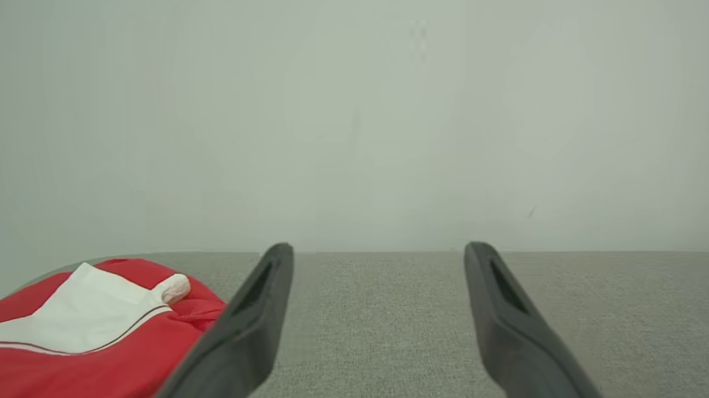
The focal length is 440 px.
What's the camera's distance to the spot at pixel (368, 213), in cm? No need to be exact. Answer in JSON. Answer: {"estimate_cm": 61}
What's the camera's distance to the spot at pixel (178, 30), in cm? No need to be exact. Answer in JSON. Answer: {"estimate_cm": 55}
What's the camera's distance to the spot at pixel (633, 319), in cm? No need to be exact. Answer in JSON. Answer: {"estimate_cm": 33}
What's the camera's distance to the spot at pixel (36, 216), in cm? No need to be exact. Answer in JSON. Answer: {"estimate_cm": 60}
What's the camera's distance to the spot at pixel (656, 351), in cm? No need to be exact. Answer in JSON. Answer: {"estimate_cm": 29}
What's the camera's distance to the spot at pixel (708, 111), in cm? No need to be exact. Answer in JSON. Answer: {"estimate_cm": 58}
